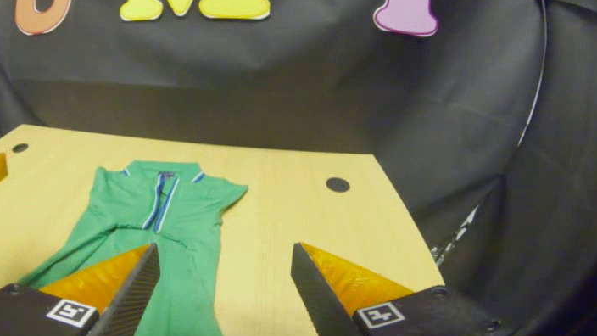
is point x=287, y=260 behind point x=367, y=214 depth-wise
No.

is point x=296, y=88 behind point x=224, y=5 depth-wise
Yes.

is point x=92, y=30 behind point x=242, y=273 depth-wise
Yes.

